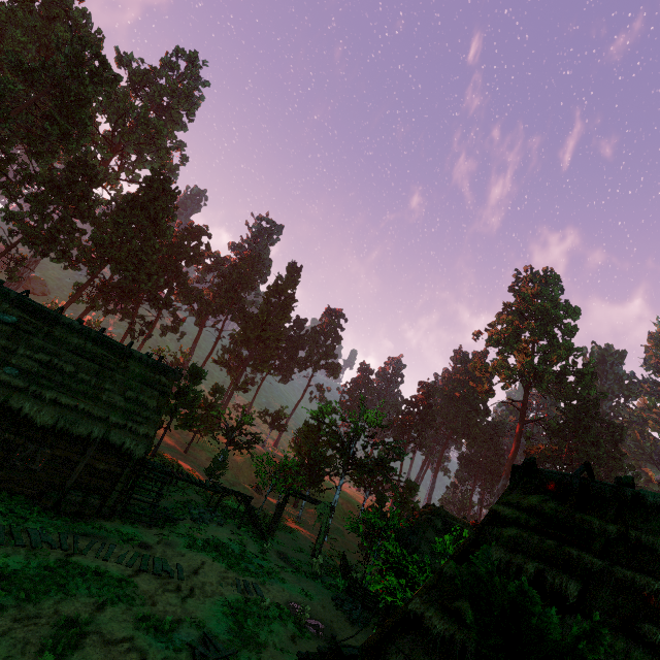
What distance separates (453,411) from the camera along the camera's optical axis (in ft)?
217

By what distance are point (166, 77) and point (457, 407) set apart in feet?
272

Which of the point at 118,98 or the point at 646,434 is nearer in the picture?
the point at 118,98

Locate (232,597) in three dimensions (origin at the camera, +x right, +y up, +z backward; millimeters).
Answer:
(-3853, -10580, -13047)

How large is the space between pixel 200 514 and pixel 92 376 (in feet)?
34.5

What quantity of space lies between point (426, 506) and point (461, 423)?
45.8 meters

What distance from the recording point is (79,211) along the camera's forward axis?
38.5 m

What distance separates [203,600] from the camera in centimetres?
1218

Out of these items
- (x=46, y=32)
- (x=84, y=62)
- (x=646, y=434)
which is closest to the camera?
(x=84, y=62)

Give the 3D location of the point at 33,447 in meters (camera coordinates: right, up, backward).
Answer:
(-13.11, -5.18, -14.59)

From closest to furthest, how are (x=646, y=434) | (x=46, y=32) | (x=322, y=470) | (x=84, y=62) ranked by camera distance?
1. (x=322, y=470)
2. (x=84, y=62)
3. (x=46, y=32)
4. (x=646, y=434)

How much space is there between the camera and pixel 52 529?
12.6m

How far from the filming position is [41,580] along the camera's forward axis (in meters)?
9.59

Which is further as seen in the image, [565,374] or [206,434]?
[565,374]

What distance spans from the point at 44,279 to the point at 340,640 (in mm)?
79956

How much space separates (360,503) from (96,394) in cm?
4524

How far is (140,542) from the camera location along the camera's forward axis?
1477cm

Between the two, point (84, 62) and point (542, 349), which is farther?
point (542, 349)

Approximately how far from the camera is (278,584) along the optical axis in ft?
53.9

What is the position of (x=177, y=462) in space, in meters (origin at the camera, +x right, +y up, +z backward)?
(-14.27, -12.43, -30.95)

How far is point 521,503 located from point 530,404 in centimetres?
7777

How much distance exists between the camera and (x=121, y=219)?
3906cm

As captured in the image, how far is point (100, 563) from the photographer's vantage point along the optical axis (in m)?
11.8
